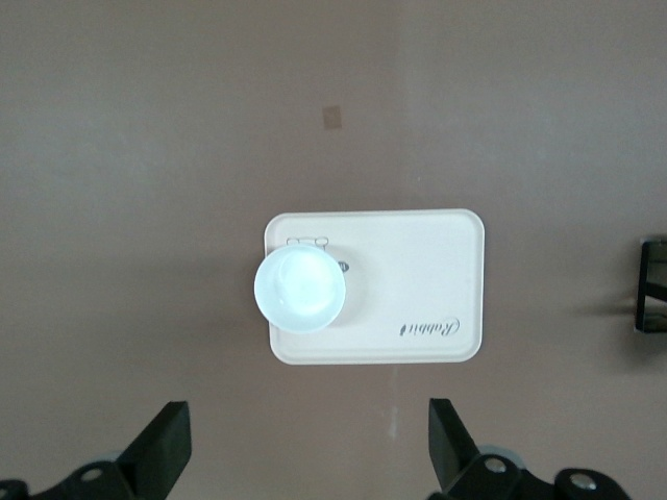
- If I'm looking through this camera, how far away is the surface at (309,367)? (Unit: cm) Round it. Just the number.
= 60
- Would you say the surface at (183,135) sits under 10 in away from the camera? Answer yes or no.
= No
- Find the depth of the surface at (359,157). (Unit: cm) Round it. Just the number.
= 55
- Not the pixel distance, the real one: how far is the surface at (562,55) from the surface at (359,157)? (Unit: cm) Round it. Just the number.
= 30
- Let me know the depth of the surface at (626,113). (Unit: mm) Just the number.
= 534
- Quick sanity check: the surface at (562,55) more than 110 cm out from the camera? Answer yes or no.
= No
